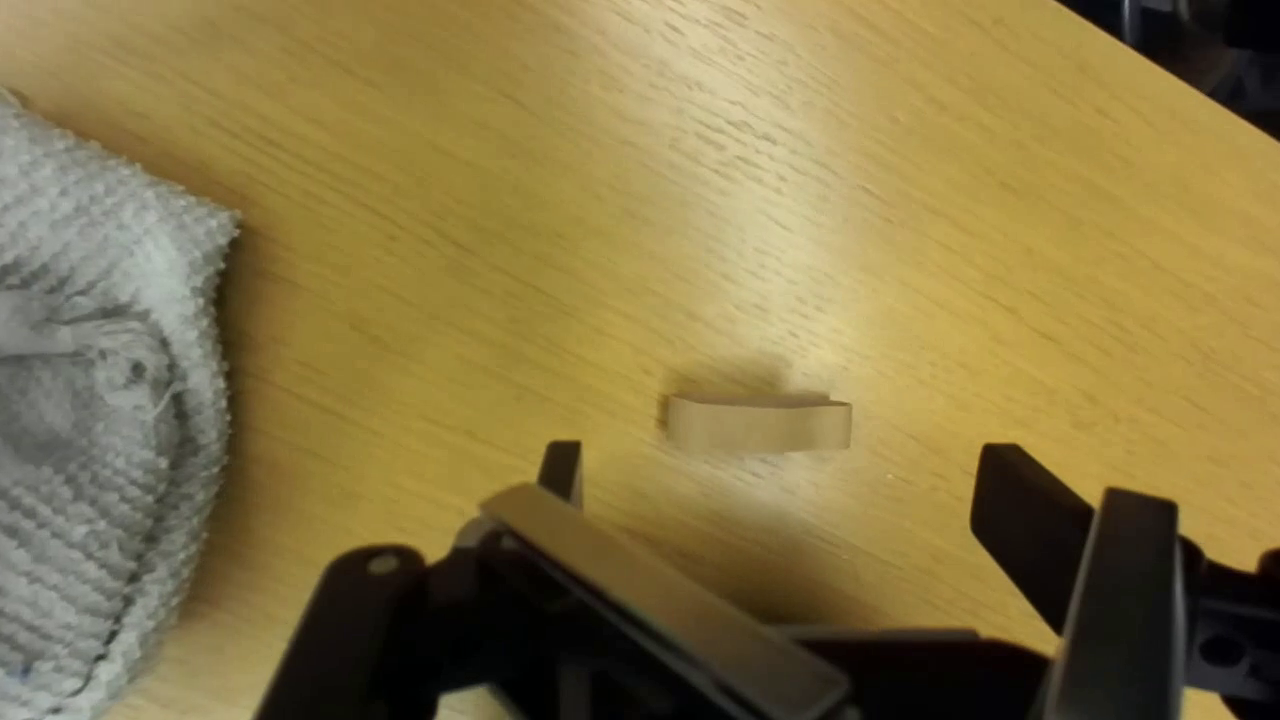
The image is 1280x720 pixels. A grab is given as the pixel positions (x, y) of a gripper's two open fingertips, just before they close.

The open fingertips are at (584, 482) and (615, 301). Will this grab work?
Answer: No

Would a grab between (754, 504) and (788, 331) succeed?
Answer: Yes

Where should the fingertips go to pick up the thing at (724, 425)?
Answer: [[749, 476], [753, 360]]

